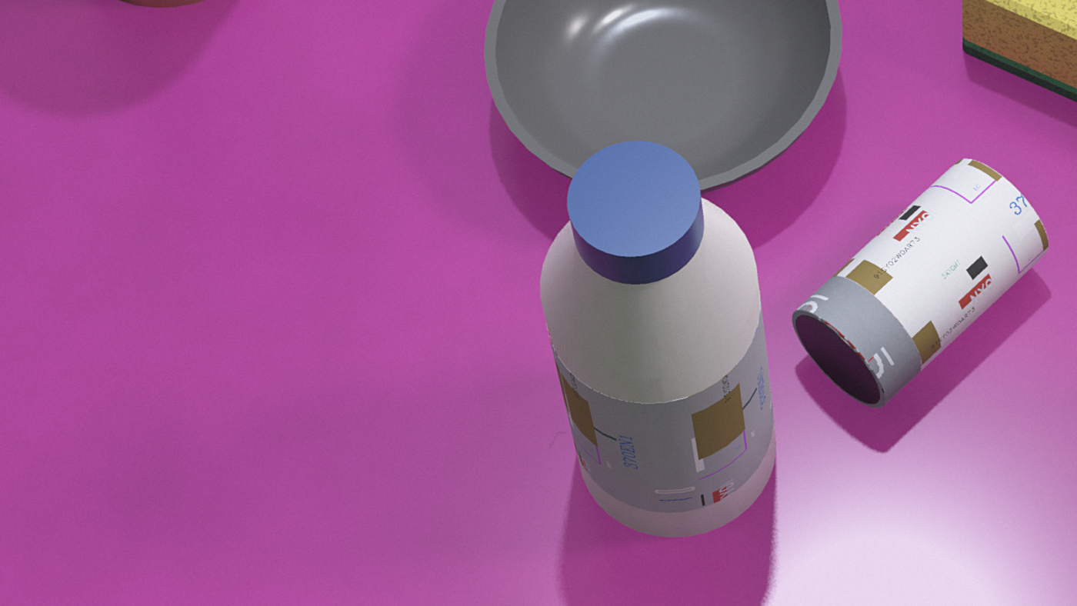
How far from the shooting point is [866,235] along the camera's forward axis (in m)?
0.886

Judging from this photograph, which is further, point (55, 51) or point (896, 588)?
point (55, 51)

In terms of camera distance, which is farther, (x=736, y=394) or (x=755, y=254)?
(x=755, y=254)

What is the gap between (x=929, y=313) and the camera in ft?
2.762

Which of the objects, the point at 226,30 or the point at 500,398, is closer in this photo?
the point at 500,398

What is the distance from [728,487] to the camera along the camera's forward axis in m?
0.835

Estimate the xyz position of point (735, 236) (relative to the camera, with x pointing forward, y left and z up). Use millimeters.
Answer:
(781, -46, 16)

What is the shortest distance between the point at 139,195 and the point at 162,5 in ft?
0.201

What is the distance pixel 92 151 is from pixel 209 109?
0.034 metres

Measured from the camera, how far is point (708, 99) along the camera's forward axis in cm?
90.7

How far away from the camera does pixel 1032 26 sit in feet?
2.879

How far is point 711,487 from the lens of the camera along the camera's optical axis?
0.829m

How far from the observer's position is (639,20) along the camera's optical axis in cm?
92.2

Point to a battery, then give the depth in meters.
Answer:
(920, 282), 0.842 meters

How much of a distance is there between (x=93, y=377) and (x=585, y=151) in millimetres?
145

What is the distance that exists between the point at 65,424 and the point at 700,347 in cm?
20.0

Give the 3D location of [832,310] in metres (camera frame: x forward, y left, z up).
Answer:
(0.840, -0.074, -0.002)

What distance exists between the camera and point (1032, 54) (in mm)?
889

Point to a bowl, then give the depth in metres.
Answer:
(663, 78), 0.912 metres
